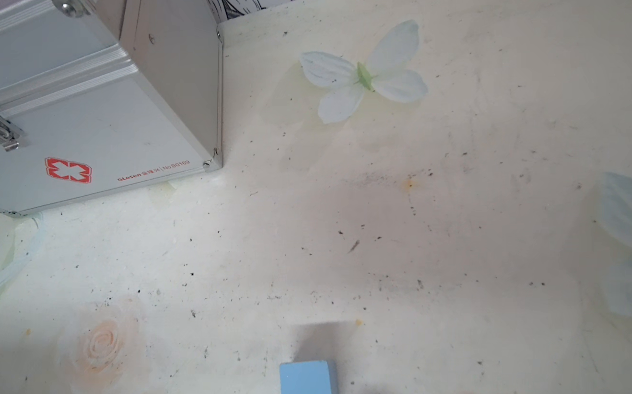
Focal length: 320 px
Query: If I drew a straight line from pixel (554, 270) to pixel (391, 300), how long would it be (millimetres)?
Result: about 97 mm
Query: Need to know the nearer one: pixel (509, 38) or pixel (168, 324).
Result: pixel (168, 324)
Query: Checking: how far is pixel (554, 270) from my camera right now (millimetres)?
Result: about 212 mm
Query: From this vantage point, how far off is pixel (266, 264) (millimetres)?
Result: about 244 mm
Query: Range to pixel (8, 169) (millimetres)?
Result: about 247 mm
